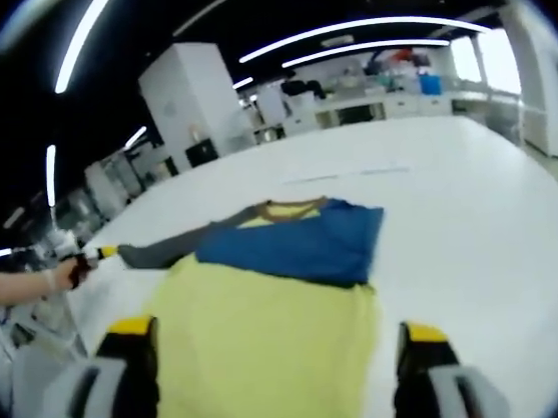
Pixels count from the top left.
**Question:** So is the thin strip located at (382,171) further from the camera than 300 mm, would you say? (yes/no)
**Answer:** Yes

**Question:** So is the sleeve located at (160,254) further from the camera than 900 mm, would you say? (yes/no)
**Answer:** No

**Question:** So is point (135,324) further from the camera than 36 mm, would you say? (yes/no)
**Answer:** Yes

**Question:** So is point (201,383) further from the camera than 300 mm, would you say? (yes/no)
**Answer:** No

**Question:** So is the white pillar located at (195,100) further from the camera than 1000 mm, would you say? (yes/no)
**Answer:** Yes

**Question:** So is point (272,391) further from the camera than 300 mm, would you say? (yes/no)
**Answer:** No

